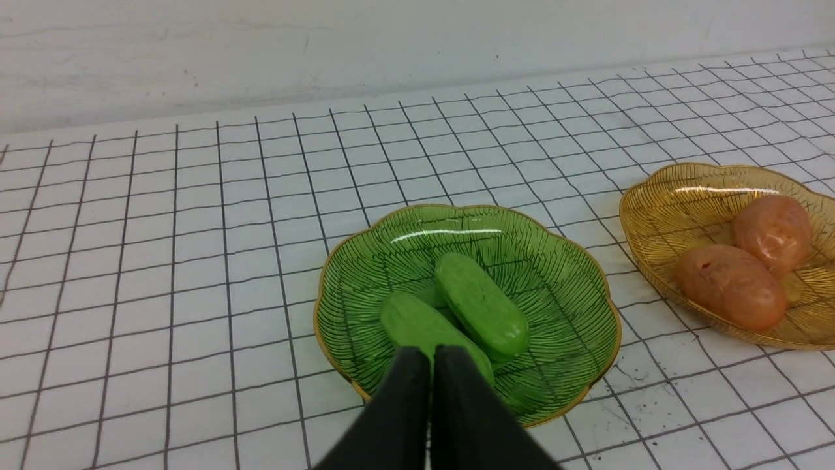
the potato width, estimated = 6.3 cm
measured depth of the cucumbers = 46.0 cm
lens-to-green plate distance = 53.1 cm
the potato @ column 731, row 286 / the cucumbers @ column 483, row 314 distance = 20.5 cm
